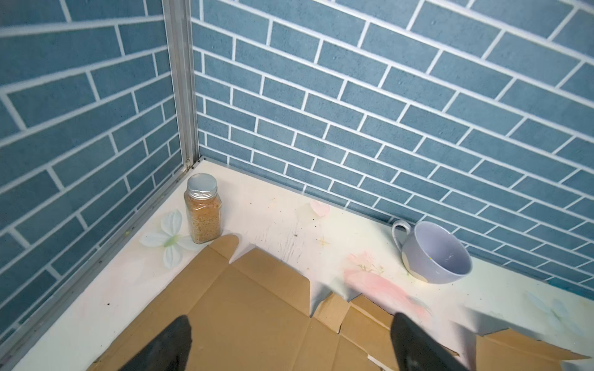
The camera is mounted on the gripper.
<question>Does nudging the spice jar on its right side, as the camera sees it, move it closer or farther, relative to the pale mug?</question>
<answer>Farther.</answer>
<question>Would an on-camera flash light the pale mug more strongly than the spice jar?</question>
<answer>No.</answer>
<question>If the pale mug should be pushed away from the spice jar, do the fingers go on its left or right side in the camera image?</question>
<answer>Left.</answer>
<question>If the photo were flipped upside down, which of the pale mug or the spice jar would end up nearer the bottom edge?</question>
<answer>The spice jar.</answer>
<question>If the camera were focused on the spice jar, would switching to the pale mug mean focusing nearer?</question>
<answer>No.</answer>
